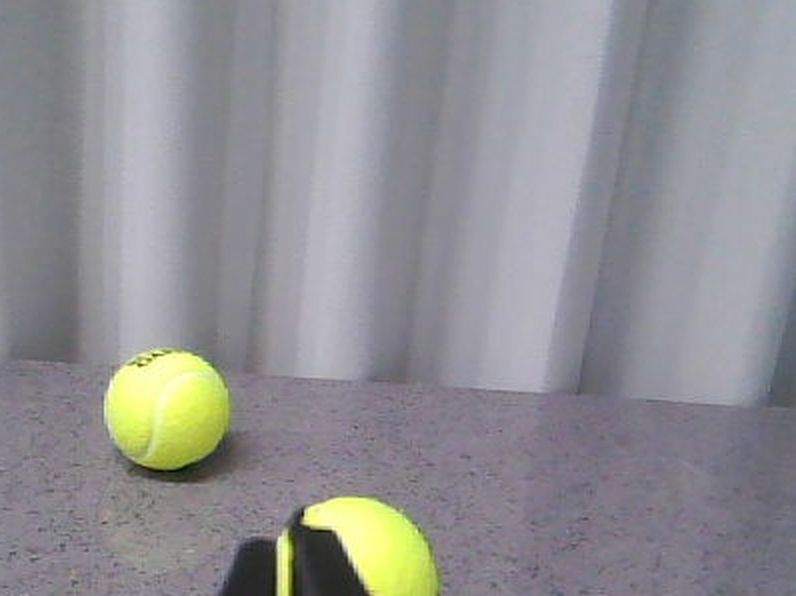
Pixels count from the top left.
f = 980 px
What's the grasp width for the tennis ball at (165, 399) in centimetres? roughly 6.7cm
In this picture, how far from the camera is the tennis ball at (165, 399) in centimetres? roughly 51.4cm
